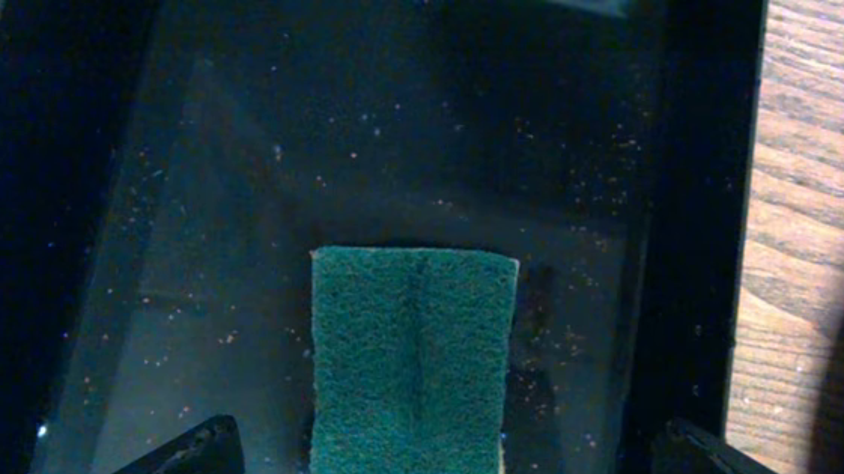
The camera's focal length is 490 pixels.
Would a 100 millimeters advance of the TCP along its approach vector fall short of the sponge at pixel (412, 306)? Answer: Nope.
